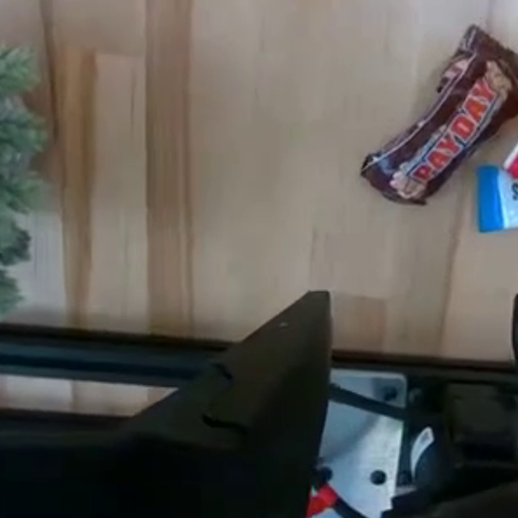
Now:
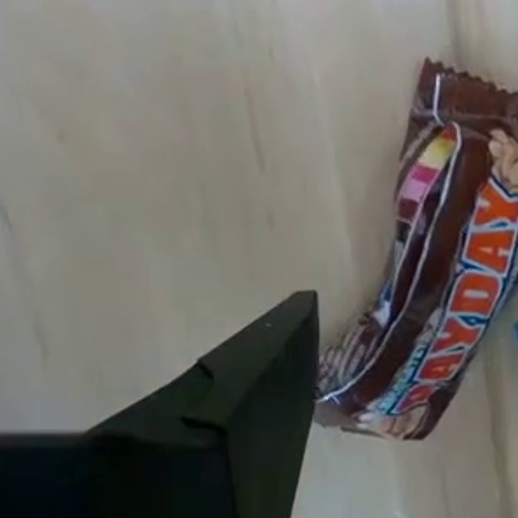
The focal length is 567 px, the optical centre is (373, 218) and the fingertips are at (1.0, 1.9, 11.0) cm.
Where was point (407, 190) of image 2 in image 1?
[446, 74]
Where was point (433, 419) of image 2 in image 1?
[426, 191]
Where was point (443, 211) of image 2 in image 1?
[457, 84]
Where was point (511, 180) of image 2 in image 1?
[493, 82]
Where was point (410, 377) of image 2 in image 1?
[423, 156]
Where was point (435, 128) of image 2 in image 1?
[467, 54]
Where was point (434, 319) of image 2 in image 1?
[441, 129]
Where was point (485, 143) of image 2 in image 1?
[485, 62]
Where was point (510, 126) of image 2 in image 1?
[501, 63]
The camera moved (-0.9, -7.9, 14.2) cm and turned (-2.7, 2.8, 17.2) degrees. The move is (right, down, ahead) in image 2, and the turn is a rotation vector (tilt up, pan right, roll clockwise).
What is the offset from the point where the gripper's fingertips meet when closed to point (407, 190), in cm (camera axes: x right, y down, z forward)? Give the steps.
In image 1: (446, 74)
Lens distortion: small
With the camera's turn undone = (446, 74) rotated by (2.7, -2.8, -17.2) degrees = (369, 35)
Disparity in y = 35 - 190 = -155 px
Pixels from centre = 35 - 218 = -183 px
Depth = (focal length × move down - pixels from centre × move ahead) / disparity = (567 × (-7.9) - (-183) × 14.2) / (-155) = (-4479.3 - (-2598.6)) / (-155) = -1880.7 / (-155) = 12.1 cm
Right of the camera = (x - centre x) × depth / focal length = (407 - 373) × 12.1 / 567 = 0.7 cm
Down from the camera = (y - centre y) × depth / focal length = (190 - 218) × 12.1 / 567 = -0.6 cm
Offset = (right, down, depth) - fingertips = (0.7, -0.6, 12.1) - (1.0, 1.9, 11.0) = (-0.3, -2.5, 1.1) cm
Between the fingers? no
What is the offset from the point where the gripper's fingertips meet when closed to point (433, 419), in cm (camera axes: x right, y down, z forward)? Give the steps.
In image 1: (426, 191)
Lens distortion: small
With the camera's turn undone = (426, 191) rotated by (2.7, -2.8, -17.2) degrees = (384, 154)
Disparity in y = 154 - 419 = -265 px
Pixels from centre = 154 - 218 = -64 px
Depth = (focal length × move down - pixels from centre × move ahead) / disparity = (567 × (-7.9) - (-64) × 14.2) / (-265) = (-4479.3 - (-908.8)) / (-265) = -3570.5 / (-265) = 13.5 cm
Right of the camera = (x - centre x) × depth / focal length = (433 - 373) × 13.5 / 567 = 1.4 cm
Down from the camera = (y - centre y) × depth / focal length = (419 - 218) × 13.5 / 567 = 4.8 cm
Offset = (right, down, depth) - fingertips = (1.4, 4.8, 13.5) - (1.0, 1.9, 11.0) = (0.4, 2.9, 2.5) cm
Between the fingers? no
